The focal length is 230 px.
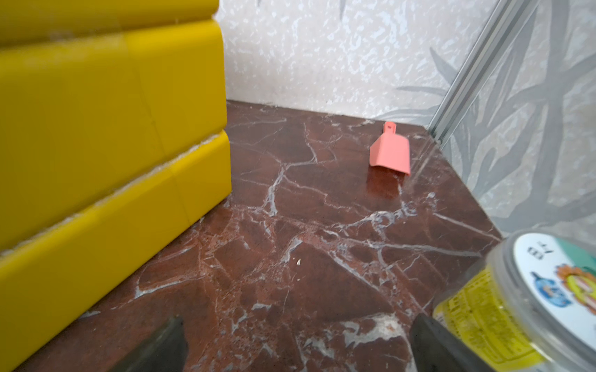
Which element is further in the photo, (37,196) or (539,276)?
(539,276)

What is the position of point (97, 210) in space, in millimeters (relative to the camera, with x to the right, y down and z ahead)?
(-116, 13, 135)

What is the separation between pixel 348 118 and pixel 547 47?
0.891 feet

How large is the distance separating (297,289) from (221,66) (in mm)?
171

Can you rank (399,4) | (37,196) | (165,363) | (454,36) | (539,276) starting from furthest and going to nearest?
(454,36) → (399,4) → (539,276) → (37,196) → (165,363)

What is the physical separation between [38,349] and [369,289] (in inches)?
9.29

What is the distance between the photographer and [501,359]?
0.142 meters

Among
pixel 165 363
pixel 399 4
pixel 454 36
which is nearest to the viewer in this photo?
pixel 165 363

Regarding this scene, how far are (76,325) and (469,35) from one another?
58.6 cm

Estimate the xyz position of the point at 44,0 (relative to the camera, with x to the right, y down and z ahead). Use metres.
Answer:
(-0.089, -0.061, 0.084)

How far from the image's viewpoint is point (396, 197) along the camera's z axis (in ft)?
0.973

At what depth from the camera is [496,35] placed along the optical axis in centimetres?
36.9

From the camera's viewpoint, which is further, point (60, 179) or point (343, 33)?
point (343, 33)

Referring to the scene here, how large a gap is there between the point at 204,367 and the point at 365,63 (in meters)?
0.444

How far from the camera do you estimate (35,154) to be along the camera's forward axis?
0.100 m

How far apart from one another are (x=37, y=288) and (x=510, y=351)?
10.58 inches

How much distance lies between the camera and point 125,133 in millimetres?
129

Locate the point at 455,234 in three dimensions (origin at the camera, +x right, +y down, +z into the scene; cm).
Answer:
(18.2, 5.3, 26.8)

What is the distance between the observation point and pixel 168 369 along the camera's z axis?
0.265 feet

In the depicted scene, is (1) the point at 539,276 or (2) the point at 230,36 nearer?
(1) the point at 539,276

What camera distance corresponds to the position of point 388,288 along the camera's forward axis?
211 millimetres

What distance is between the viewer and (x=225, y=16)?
36.5 centimetres

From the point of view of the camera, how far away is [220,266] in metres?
0.201
